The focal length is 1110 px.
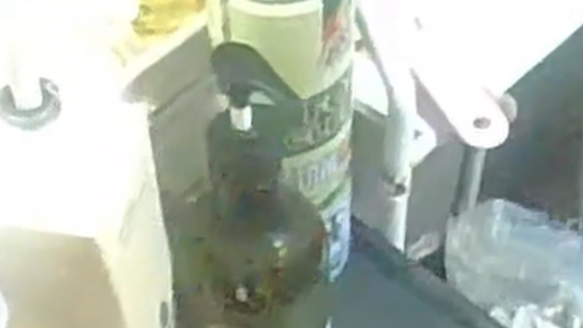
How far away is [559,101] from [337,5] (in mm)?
904

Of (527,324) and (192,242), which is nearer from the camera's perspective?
(192,242)

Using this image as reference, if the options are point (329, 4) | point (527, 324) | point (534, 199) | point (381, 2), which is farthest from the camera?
point (534, 199)

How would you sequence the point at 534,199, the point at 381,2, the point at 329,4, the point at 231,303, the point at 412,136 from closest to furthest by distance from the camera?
the point at 329,4 → the point at 231,303 → the point at 412,136 → the point at 381,2 → the point at 534,199

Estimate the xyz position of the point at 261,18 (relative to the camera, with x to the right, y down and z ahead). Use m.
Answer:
(-0.012, -0.061, 0.465)

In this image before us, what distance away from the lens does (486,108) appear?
0.621 metres

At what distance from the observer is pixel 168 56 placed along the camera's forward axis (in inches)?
20.90

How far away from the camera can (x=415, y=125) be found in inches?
23.98

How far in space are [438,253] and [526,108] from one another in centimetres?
20.8

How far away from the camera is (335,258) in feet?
1.964

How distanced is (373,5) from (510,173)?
72.8 centimetres

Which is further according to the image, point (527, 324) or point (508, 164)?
point (508, 164)

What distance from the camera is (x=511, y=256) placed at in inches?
53.38

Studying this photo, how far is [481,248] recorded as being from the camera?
4.469ft

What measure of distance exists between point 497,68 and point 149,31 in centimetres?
22.1

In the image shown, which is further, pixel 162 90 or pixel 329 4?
pixel 162 90

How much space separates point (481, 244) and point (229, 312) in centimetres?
89.3

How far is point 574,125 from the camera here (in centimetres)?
131.5

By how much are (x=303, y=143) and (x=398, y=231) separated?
0.529 feet

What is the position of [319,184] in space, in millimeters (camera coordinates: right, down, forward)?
(14, 10, 544)

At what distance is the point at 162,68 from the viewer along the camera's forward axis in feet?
1.744

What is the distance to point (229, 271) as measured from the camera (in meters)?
0.505

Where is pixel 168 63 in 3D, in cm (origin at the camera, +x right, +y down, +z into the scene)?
(-5.9, -4.8, 53.2)
